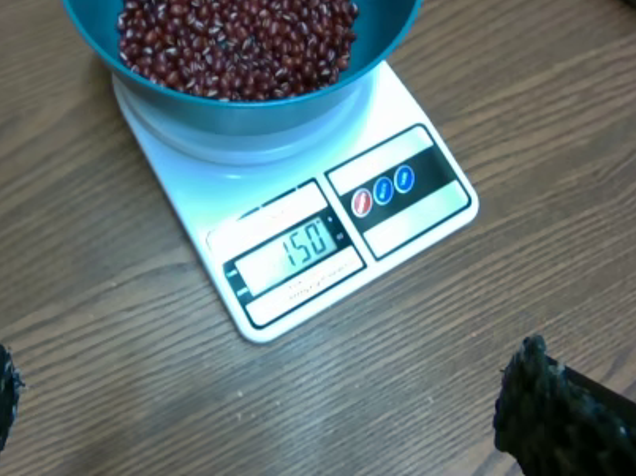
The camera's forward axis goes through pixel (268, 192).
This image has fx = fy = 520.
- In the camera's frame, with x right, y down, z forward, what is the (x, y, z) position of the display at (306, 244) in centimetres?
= (2.0, 2.6, 26.9)
